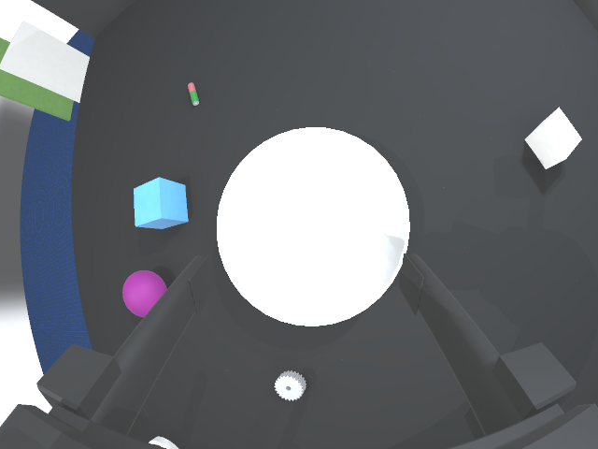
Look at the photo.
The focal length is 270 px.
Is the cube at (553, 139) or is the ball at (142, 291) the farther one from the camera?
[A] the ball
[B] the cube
[A] the ball
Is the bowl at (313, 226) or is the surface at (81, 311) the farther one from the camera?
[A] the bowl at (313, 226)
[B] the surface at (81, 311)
[B] the surface at (81, 311)
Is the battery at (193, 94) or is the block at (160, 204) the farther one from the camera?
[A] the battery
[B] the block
[A] the battery
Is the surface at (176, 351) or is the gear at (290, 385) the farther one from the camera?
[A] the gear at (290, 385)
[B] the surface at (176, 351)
[B] the surface at (176, 351)
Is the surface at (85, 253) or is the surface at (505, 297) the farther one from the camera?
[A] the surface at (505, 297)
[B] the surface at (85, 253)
[B] the surface at (85, 253)
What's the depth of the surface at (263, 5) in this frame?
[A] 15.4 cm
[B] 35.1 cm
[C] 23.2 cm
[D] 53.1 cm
[B] 35.1 cm
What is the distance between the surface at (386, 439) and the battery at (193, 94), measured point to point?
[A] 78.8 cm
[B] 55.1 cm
[B] 55.1 cm
